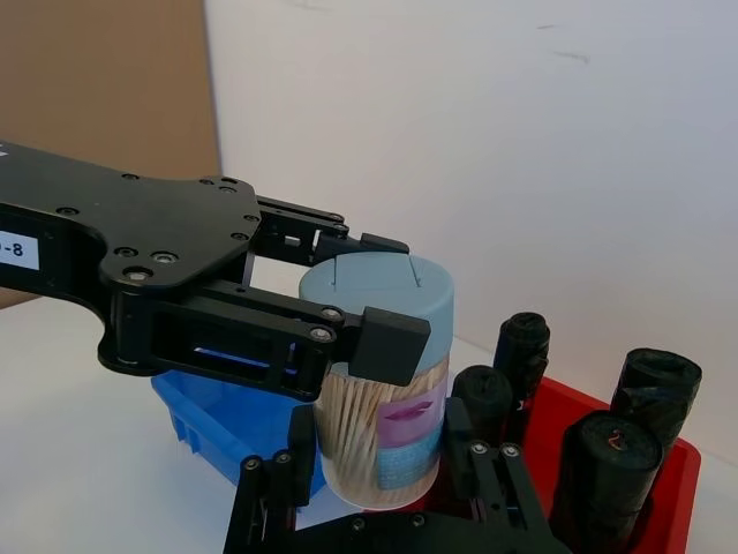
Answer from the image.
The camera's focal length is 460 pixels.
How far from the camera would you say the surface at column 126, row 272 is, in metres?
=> Roughly 0.10 m
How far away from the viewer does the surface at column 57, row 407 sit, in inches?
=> Roughly 19 in
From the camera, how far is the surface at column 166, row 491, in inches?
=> Roughly 15 in
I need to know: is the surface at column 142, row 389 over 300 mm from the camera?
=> Yes
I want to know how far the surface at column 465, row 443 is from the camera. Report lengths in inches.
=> Roughly 6 in
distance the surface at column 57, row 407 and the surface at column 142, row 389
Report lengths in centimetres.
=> Roughly 8 cm
